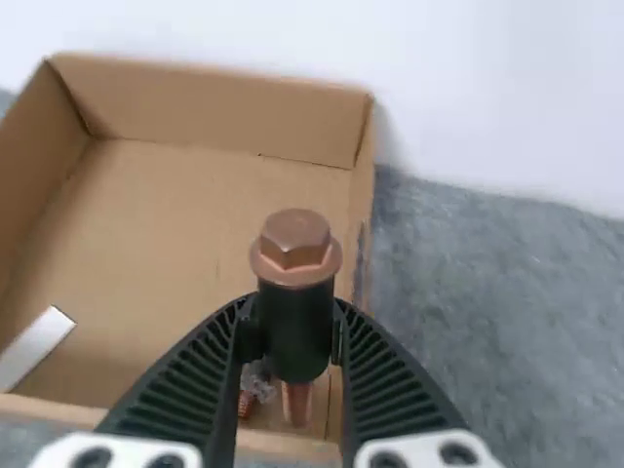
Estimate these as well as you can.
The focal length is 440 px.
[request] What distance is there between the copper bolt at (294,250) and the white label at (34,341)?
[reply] Looks like 21.6 cm.
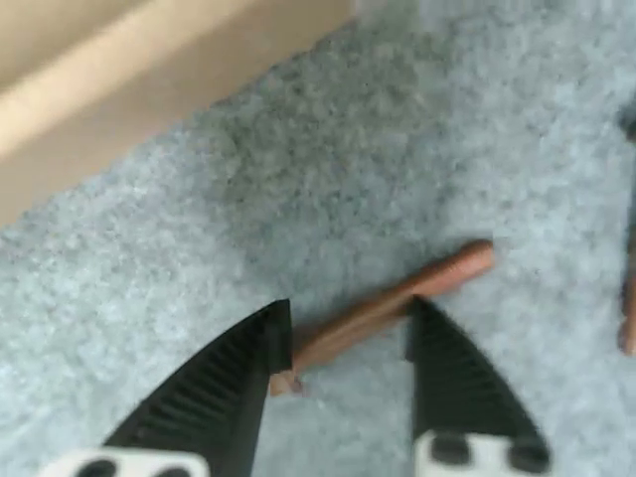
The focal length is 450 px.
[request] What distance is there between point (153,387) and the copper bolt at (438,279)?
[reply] Looks like 9.2 cm.
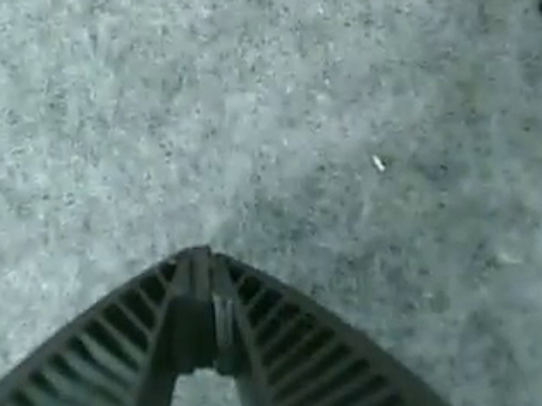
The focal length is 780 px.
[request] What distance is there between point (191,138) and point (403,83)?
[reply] Looks like 5.1 cm.
